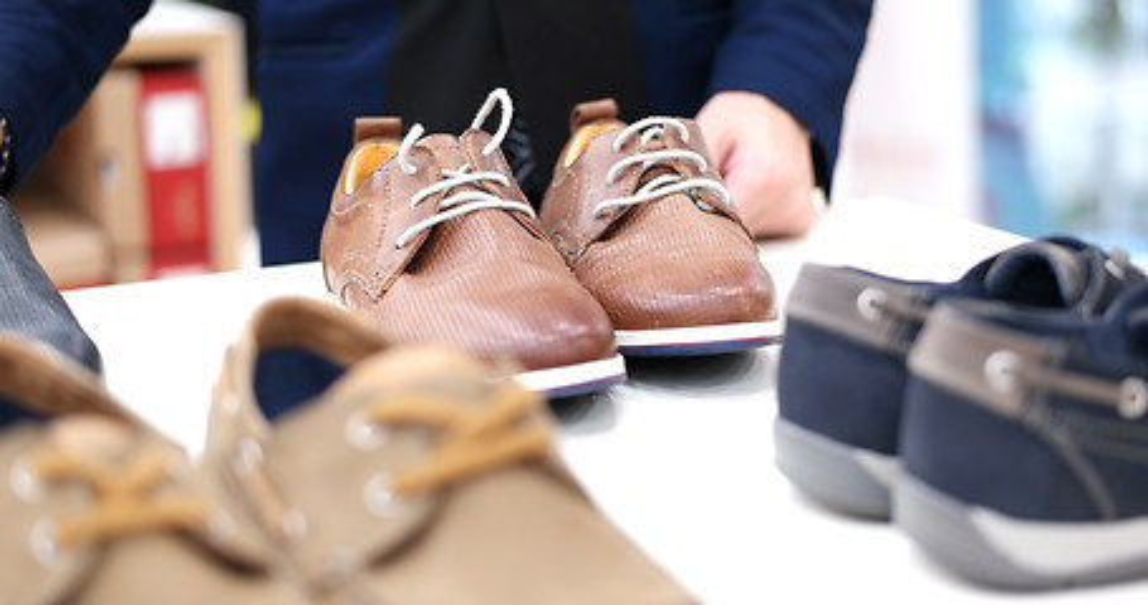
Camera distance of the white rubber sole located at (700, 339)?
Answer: 115.0 cm
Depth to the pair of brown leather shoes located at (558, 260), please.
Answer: 117.7 cm
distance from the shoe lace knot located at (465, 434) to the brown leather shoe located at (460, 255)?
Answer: 30.9 cm
